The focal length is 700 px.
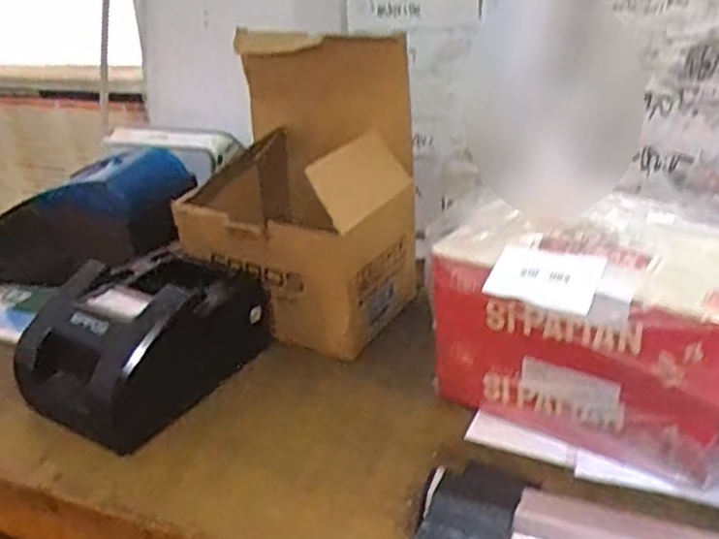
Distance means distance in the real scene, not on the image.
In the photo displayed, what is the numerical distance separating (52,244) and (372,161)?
325 millimetres

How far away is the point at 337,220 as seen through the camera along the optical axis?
0.49m

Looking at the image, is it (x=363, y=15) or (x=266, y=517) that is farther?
(x=363, y=15)

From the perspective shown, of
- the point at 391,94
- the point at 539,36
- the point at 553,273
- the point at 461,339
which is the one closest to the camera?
the point at 553,273

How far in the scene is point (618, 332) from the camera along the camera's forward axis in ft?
1.23

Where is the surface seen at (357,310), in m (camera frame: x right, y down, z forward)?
(-0.002, 0.031, 0.529)

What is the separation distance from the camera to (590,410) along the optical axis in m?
0.42

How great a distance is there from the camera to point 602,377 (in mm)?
404

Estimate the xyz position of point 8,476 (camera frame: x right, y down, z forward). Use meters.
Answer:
(-0.219, 0.129, 0.436)

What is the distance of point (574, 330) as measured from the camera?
394 mm

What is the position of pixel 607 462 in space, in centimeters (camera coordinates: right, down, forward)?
(15.1, 11.8, 42.6)

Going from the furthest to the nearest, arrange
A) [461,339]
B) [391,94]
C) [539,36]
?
[539,36] → [391,94] → [461,339]

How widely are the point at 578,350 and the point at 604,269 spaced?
1.97 inches

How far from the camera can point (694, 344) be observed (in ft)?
1.17

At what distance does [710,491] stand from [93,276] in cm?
42.6

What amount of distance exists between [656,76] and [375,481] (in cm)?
40.8

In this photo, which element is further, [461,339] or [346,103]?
[346,103]

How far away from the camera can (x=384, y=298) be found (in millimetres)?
564

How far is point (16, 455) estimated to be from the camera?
0.46 metres

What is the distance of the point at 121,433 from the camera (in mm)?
463

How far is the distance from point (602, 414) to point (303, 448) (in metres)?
0.19

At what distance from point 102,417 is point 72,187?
0.844 feet
